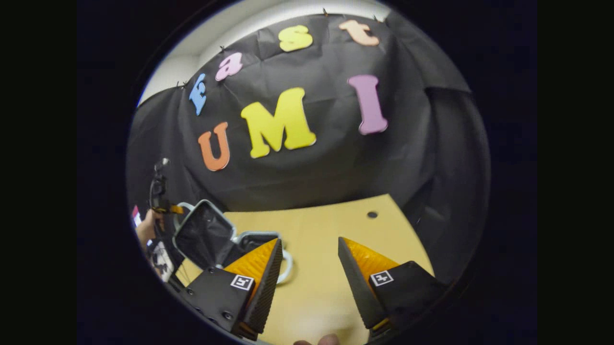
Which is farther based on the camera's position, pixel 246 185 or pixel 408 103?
pixel 246 185

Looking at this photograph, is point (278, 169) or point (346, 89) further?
point (278, 169)

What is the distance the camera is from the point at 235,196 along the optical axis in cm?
89.6

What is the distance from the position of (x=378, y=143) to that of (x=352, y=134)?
0.444 ft

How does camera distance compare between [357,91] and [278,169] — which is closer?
[357,91]

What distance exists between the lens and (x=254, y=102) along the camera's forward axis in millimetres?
650

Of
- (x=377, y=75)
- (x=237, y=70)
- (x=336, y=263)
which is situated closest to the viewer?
(x=336, y=263)

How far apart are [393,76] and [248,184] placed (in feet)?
3.418

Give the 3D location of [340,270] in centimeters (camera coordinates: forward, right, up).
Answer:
(38.8, 10.3, -34.5)

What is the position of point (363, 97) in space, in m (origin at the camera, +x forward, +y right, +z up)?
(0.554, 0.245, 0.387)

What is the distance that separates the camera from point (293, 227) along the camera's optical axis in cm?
67.3

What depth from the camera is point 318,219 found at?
27.37 inches

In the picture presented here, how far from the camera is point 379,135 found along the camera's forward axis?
24.40 inches

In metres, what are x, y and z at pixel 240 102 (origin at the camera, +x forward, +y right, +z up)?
(0.669, -0.365, 0.444)

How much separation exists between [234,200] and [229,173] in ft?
0.698

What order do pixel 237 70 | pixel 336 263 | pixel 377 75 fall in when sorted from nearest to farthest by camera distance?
pixel 336 263 → pixel 377 75 → pixel 237 70

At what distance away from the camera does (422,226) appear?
87.3 centimetres

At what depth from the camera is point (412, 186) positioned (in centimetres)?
71.1

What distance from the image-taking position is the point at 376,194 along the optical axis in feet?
2.457

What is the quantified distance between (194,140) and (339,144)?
97.2 cm

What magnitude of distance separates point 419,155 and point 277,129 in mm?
749

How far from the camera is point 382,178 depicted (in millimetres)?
707

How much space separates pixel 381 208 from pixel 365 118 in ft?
1.579
